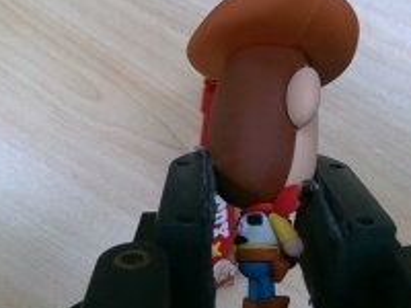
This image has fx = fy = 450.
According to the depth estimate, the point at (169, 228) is 3.1 in from the camera.
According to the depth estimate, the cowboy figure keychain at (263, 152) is 3.8 in from the camera.
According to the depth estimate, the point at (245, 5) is 3.7 in from the camera.
